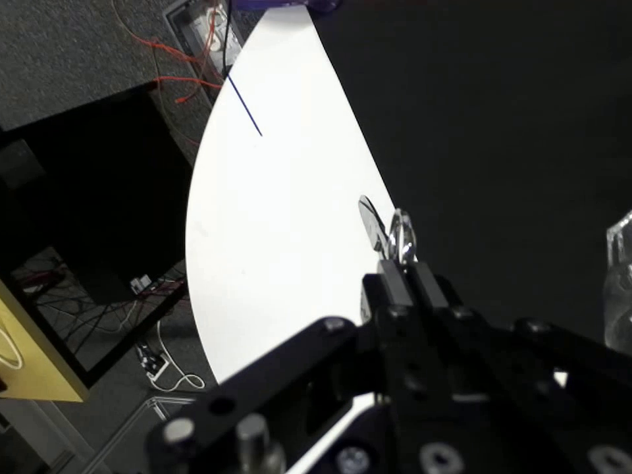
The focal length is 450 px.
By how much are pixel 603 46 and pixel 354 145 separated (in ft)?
0.66

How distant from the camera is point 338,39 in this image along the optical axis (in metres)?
0.38

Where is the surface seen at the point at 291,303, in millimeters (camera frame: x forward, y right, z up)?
(569, -31, -84)

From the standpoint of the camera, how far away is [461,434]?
0.08 meters

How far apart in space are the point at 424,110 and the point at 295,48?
126 mm

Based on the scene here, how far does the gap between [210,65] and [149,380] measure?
1.73 metres

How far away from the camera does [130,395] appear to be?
254.1 cm

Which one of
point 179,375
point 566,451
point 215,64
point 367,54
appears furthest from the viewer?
point 179,375

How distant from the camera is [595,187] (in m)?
0.35

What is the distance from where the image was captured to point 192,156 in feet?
4.84

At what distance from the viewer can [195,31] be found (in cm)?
127.1

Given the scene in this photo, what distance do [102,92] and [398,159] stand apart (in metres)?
1.40

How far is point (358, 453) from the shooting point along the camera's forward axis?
0.08m

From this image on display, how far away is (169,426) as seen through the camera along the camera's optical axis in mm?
86

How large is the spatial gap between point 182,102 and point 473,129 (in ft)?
3.93

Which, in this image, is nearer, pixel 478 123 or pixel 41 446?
pixel 478 123

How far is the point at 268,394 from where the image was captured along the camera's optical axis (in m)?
0.09

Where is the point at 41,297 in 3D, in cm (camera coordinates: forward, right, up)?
(228.4, -139.3, -30.9)

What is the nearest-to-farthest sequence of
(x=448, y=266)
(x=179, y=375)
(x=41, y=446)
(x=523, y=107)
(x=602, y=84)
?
1. (x=602, y=84)
2. (x=523, y=107)
3. (x=448, y=266)
4. (x=179, y=375)
5. (x=41, y=446)

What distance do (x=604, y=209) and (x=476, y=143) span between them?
0.369 feet

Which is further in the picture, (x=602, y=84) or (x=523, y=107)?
(x=523, y=107)

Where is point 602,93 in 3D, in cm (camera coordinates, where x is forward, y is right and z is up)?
(32.1, 20.4, 10.2)

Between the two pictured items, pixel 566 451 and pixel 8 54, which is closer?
pixel 566 451
